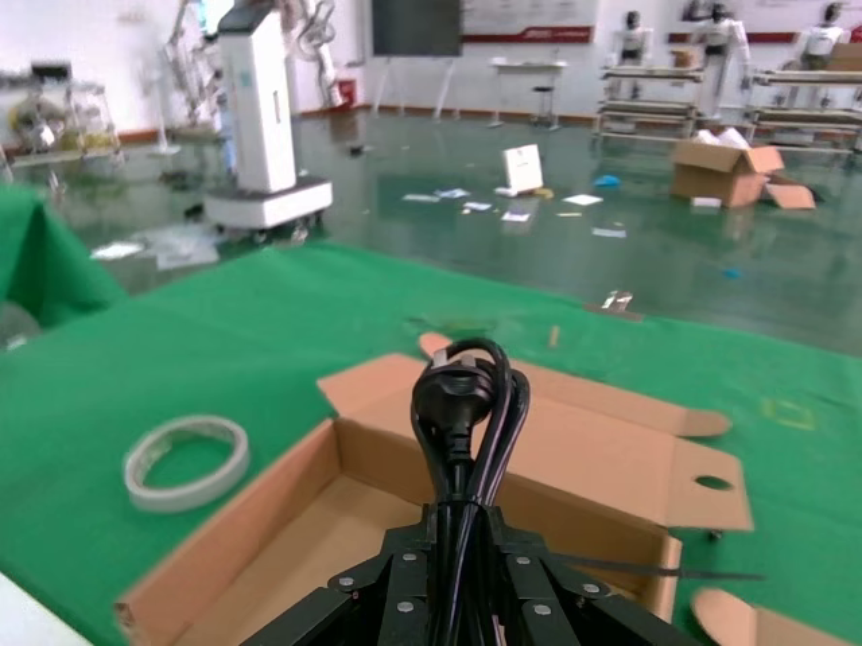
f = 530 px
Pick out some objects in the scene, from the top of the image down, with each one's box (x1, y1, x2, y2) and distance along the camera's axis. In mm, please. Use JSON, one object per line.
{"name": "white humanoid robot", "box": [692, 3, 750, 118], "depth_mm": 5738}
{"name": "white mobile robot base", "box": [205, 4, 333, 241], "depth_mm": 2958}
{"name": "white humanoid robot", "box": [606, 11, 653, 100], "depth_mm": 6092}
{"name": "white small table", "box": [489, 58, 568, 131], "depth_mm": 6827}
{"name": "open cardboard box", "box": [671, 141, 784, 207], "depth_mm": 3632}
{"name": "white paper sheet", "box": [90, 241, 144, 261], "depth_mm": 2826}
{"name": "open cardboard box", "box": [116, 355, 752, 646], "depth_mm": 342}
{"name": "white tape roll", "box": [124, 416, 249, 513], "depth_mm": 431}

